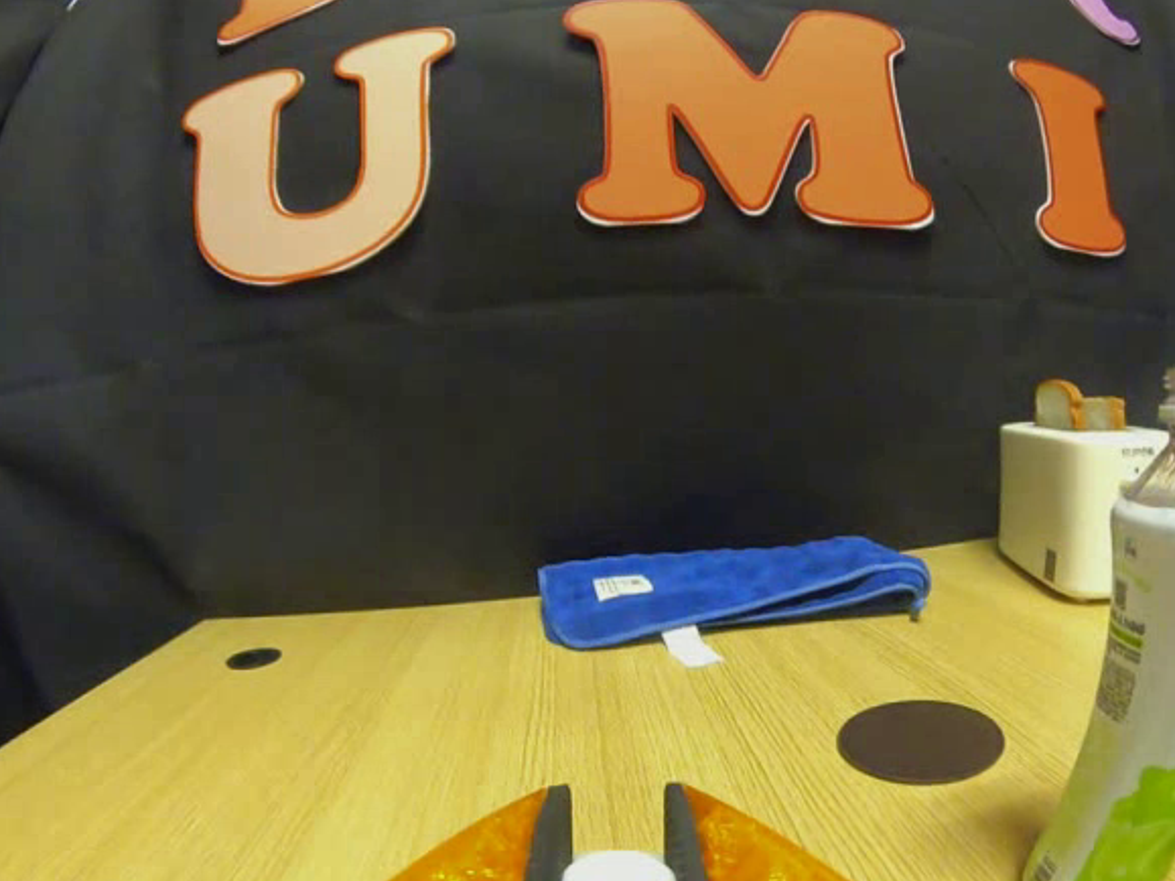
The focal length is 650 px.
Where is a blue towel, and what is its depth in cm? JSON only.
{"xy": [619, 597], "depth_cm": 58.2}
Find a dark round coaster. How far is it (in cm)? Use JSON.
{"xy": [908, 739], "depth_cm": 32.4}
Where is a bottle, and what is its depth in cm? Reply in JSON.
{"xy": [1125, 790], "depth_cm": 13.2}
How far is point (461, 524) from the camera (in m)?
0.658
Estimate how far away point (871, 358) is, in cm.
58.7
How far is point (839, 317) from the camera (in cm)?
57.7
